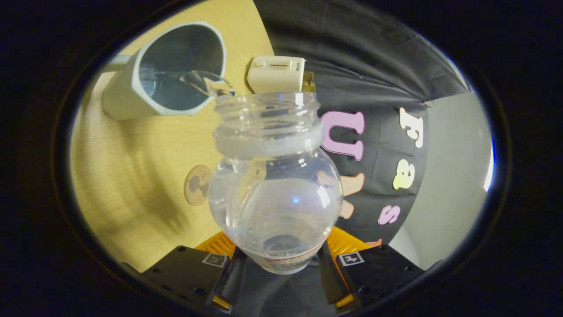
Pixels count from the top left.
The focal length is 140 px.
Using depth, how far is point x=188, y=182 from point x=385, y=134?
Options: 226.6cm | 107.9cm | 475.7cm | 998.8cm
107.9cm
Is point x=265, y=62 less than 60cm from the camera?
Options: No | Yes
Yes
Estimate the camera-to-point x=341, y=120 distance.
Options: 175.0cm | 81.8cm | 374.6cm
81.8cm
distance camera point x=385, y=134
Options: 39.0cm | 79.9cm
79.9cm
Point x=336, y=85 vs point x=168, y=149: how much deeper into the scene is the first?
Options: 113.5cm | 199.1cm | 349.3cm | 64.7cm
64.7cm
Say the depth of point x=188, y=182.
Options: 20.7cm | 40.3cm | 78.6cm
20.7cm
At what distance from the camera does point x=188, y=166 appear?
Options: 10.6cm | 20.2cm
20.2cm
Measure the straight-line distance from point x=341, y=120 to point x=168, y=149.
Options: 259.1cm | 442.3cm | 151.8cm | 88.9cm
88.9cm
